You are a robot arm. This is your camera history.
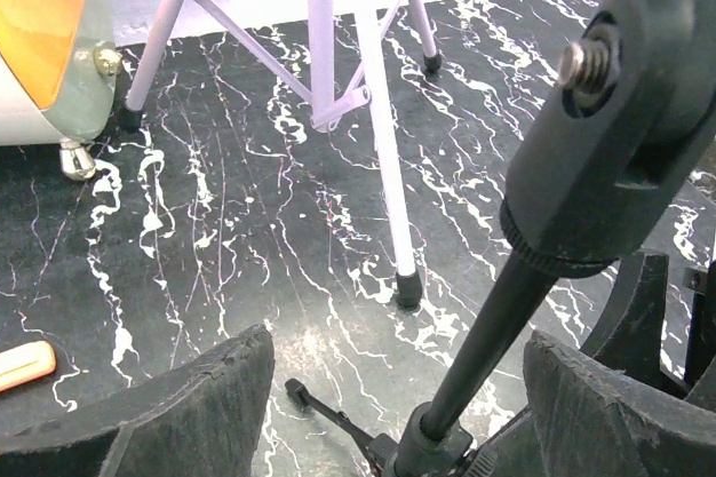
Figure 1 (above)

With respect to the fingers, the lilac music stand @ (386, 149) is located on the left.
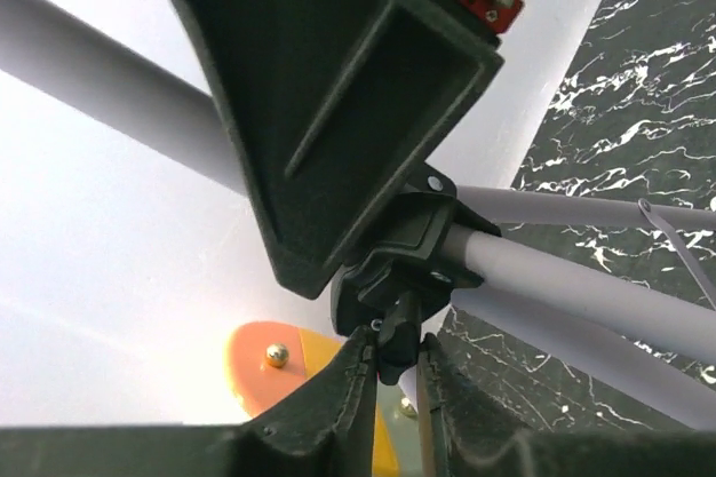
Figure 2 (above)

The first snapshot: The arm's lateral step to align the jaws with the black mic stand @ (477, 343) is two centimetres to the right.
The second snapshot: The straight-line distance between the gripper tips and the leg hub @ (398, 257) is three centimetres.
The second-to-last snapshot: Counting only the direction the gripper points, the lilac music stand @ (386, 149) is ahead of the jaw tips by nineteen centimetres.
